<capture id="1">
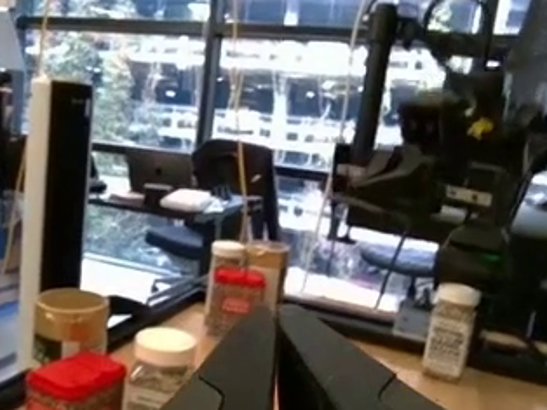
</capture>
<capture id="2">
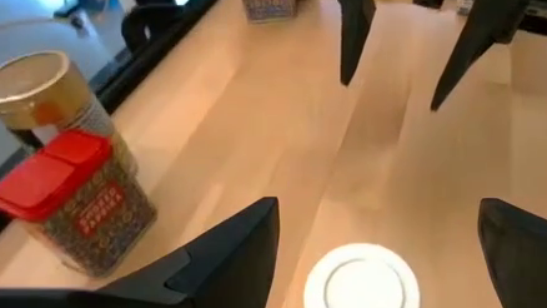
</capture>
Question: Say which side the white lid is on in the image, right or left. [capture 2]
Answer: right

